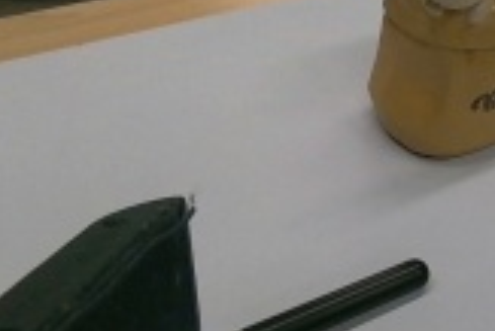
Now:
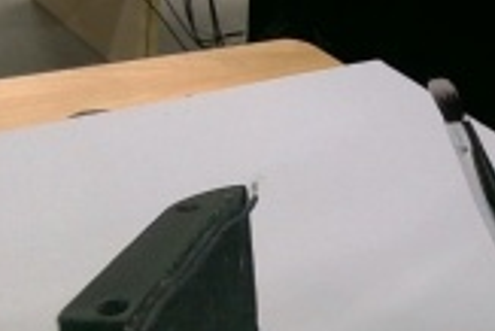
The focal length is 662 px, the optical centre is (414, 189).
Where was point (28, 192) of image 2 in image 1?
out of view
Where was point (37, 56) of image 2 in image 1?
out of view
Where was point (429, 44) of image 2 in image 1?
out of view
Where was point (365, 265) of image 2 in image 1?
out of view
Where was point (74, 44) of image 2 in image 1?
out of view
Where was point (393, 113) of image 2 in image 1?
out of view
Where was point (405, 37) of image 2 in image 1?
out of view
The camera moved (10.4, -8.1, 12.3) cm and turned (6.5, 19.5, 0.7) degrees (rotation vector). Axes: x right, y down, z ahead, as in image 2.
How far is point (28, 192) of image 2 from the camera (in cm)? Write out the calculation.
Match in image 1: out of view, so can't triangulate
Estimated depth ≈ 34.0 cm
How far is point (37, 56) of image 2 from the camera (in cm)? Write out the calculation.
Match in image 1: out of view, so can't triangulate
Estimated depth ≈ 166.4 cm
